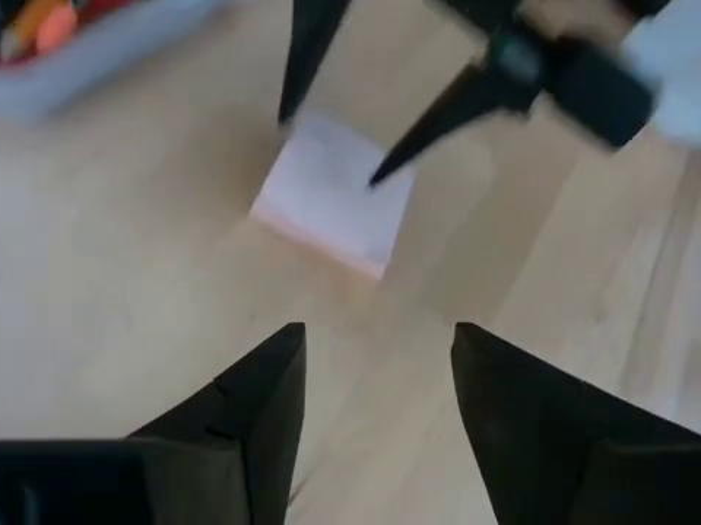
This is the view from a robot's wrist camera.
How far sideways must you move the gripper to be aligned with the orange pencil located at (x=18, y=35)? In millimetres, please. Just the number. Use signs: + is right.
-147
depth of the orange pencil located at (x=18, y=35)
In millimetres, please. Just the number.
202
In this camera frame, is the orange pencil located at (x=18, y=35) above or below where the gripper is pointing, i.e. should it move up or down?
up
